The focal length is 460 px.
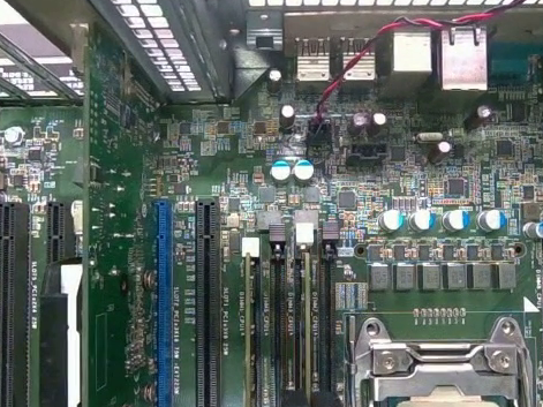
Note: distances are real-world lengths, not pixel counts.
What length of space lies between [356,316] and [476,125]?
93mm

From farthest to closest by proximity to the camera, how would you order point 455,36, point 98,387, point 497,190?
1. point 497,190
2. point 455,36
3. point 98,387

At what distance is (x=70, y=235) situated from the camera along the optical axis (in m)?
0.19

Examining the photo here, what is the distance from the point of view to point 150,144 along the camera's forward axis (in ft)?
0.58

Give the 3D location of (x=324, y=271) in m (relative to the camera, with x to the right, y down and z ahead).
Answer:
(0.022, 0.028, 0.187)

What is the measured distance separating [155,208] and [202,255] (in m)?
0.03

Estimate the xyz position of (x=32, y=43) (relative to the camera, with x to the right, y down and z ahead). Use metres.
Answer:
(-0.075, -0.050, 0.148)

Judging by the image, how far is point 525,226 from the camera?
189 millimetres

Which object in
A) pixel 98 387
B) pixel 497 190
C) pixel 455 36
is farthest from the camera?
pixel 497 190

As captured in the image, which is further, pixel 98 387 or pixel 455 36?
pixel 455 36

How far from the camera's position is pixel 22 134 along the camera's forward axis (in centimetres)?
19.9

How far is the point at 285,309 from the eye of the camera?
0.18 meters

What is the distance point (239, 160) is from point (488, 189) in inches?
4.16

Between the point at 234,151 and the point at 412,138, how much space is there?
7.5 centimetres

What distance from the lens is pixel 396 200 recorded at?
0.19 m

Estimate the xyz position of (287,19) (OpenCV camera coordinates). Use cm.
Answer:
(0.6, -6.5, 16.6)

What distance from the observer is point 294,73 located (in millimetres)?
194

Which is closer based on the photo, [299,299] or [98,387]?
[98,387]

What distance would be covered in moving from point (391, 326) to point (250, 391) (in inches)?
2.48

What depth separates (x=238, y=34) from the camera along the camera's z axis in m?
0.18

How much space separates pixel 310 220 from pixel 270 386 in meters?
0.07

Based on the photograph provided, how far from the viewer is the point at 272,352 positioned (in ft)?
0.60
